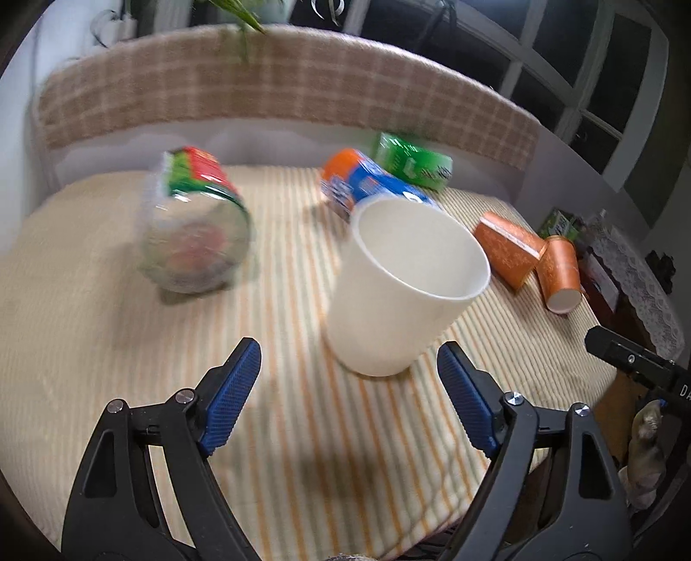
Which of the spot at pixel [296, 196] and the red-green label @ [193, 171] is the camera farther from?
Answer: The spot at pixel [296, 196].
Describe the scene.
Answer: Two black gripper fingers with blue pads point at a white cup on a striped tablecloth. Cans and other containers lie behind it, with a checked cloth along the far edge. Dark windows are visible in the background.
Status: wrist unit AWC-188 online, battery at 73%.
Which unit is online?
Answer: AWC-188
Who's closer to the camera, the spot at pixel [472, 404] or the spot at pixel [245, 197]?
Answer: The spot at pixel [472, 404].
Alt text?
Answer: A black gripper with blue pads reaches toward a tilted white cup on a striped tabletop.
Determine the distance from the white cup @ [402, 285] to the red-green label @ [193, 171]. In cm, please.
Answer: 14.4 cm.
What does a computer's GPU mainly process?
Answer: Graphics
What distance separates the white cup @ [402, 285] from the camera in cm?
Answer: 10.1 cm.
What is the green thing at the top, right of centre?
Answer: A green can lying on its side
